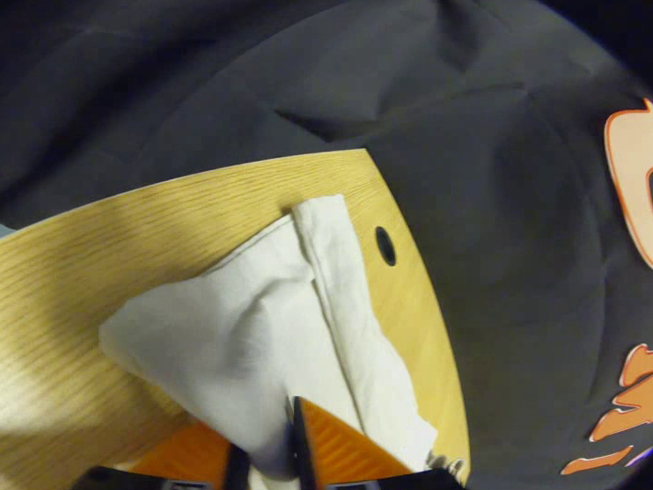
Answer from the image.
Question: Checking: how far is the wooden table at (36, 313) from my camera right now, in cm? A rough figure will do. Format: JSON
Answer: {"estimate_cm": 7}

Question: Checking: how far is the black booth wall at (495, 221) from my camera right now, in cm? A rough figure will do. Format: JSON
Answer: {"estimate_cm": 44}

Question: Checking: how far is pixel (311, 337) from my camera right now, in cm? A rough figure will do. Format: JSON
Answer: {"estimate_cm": 18}

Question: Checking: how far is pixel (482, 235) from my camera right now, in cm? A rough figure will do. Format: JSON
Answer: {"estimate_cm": 46}

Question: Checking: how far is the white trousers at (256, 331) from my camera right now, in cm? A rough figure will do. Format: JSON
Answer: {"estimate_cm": 13}

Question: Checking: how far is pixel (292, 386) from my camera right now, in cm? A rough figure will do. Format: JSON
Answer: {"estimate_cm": 15}

